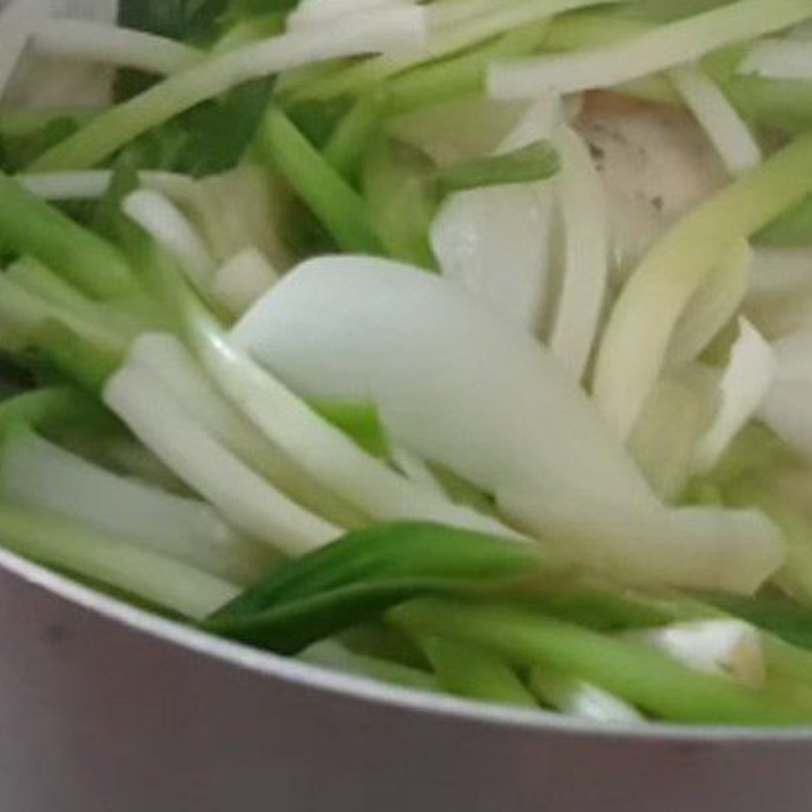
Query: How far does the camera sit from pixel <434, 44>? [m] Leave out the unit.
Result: 0.597
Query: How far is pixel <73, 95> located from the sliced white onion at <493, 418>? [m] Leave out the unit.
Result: 0.134
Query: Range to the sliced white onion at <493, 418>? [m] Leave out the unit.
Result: 0.511
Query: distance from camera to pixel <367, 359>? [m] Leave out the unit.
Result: 0.513
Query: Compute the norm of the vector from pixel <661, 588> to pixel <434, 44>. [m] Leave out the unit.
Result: 0.134
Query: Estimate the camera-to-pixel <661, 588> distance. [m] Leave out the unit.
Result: 0.500
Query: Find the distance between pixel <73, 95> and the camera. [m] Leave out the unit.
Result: 0.604
